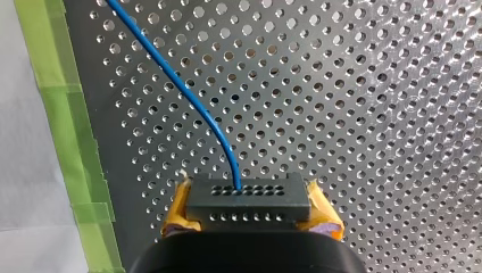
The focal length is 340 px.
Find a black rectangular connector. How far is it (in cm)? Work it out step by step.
Location: (266, 207)
Opposite edges: (187, 202), (308, 201)
Size in the image = sqrt((308 - 187)^2 + (202 - 201)^2) = 121 px
Real size ≈ 4.3 cm
Depth = focal length * real size / size in the image = 340 * 4.3 / 121 = 12.1 cm
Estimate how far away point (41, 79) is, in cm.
31.7
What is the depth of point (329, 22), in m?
0.305
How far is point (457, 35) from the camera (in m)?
0.314
